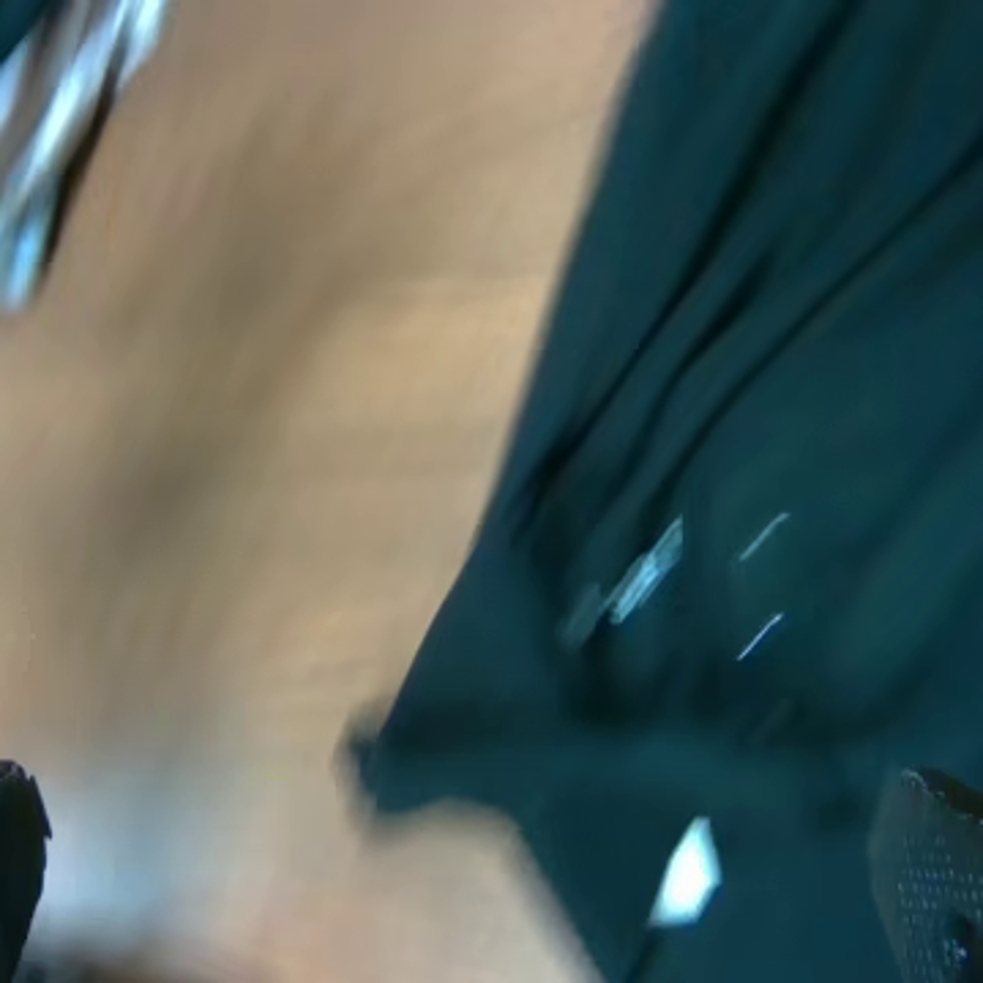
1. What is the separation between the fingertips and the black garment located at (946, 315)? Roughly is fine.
294 millimetres
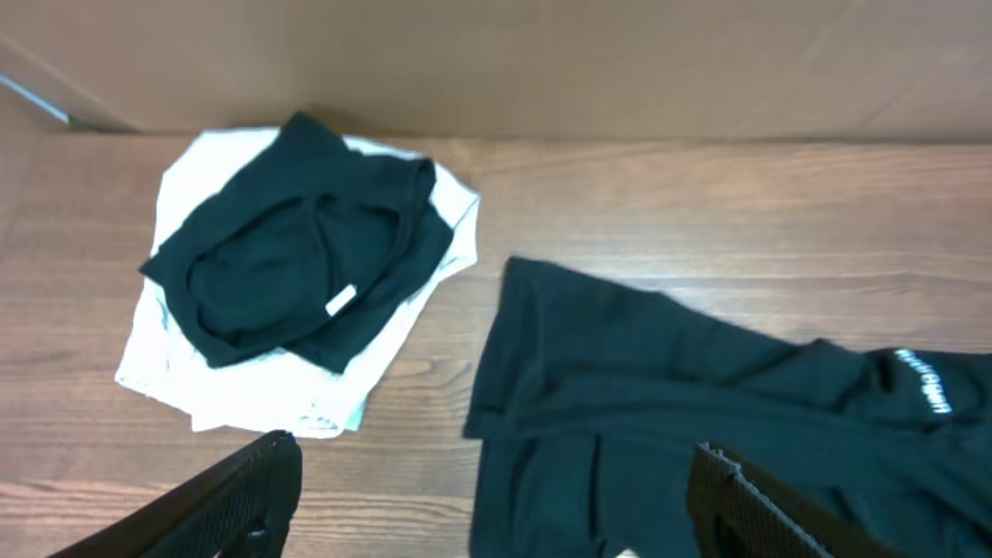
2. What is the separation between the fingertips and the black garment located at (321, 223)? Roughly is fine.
350 millimetres
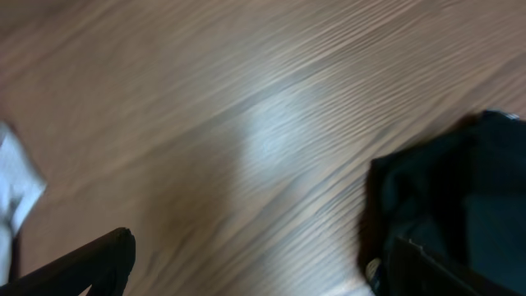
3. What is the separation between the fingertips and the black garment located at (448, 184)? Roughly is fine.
201 millimetres
